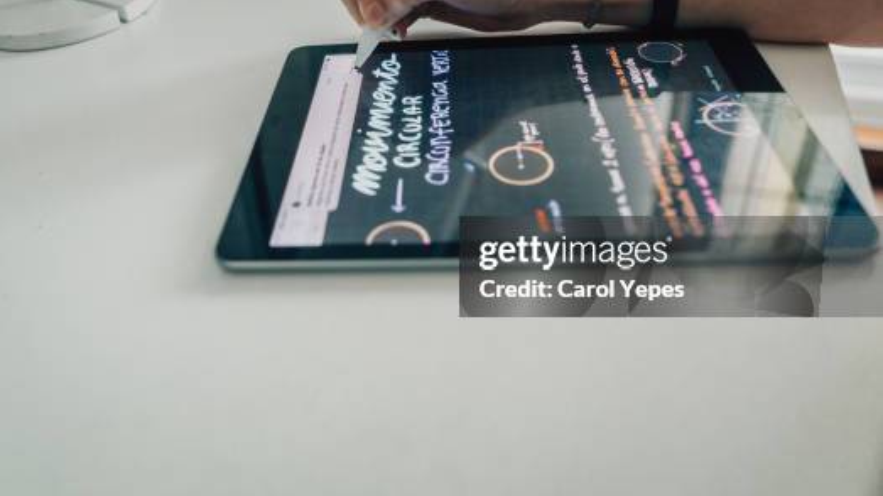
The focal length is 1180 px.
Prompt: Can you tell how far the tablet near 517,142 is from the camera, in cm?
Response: I'd estimate 50.5 cm.

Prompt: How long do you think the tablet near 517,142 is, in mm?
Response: That's around 242 mm.

